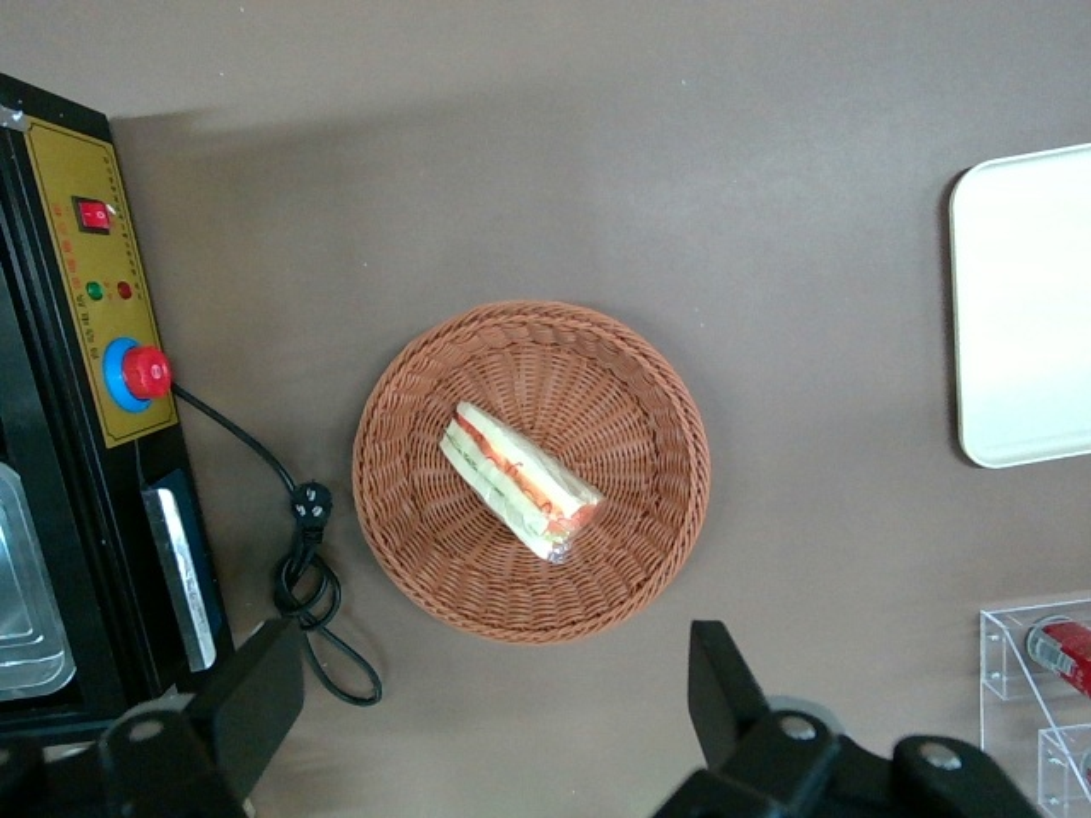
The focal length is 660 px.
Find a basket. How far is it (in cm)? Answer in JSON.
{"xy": [554, 370], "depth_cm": 56.3}
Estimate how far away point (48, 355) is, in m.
0.438
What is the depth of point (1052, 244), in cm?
55.8
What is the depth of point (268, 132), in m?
0.540
